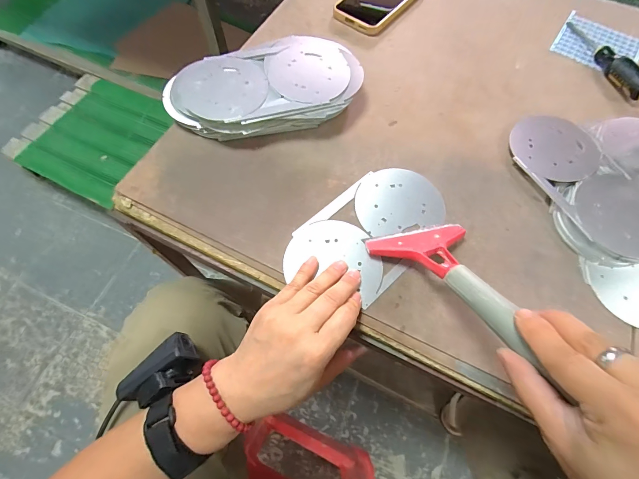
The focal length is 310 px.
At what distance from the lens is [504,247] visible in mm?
322

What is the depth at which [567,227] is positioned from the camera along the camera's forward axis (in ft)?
1.088

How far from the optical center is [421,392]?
2.311 feet

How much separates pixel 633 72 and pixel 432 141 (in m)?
0.283

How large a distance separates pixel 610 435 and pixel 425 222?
0.722ft

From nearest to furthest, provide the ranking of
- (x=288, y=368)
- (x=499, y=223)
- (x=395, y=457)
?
(x=288, y=368), (x=499, y=223), (x=395, y=457)

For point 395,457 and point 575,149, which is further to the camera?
point 395,457

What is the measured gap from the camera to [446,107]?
1.303ft

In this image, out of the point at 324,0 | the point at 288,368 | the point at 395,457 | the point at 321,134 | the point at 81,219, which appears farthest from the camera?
the point at 81,219

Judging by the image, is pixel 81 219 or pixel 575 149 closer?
pixel 575 149

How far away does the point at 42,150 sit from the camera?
3.881ft

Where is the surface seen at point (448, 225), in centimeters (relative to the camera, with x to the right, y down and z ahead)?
(13.4, -1.4, 32.6)

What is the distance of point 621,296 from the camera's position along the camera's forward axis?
0.309 metres

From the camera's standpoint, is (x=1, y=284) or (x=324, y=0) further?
(x=1, y=284)

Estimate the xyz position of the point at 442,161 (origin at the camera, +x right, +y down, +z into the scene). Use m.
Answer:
(0.142, -0.090, 0.363)

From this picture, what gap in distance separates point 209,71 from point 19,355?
123.5 centimetres

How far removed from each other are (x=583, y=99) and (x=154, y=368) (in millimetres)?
596

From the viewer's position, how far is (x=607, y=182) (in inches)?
13.42

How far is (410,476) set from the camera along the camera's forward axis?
87.8 centimetres

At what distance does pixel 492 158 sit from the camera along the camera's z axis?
366 mm

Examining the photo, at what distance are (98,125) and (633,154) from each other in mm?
1575

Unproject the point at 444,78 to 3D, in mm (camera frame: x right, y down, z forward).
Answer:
(168, -217, 420)

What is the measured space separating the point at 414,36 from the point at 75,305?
1.260m
